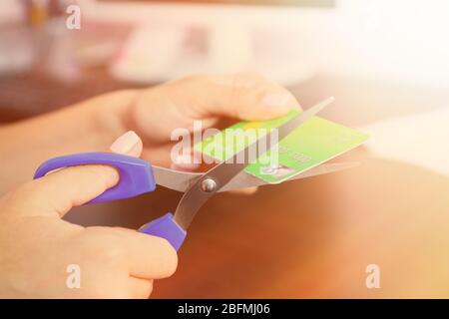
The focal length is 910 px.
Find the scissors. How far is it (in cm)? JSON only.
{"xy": [184, 181], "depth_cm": 42.2}
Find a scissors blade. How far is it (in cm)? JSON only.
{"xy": [232, 169], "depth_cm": 41.4}
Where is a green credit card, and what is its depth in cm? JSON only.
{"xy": [286, 151], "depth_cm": 42.7}
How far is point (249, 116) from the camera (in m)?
0.458
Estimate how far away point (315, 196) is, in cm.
47.8
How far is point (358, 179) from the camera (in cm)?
48.0
